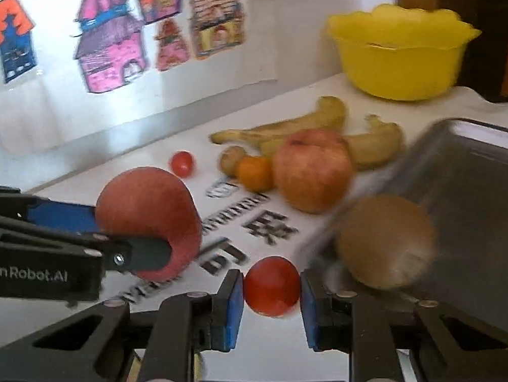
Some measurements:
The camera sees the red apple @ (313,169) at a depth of 26 centimetres.
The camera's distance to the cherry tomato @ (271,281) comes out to 14 centimetres.
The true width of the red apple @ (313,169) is 6 centimetres.
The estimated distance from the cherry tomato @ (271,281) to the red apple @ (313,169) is 14 centimetres.
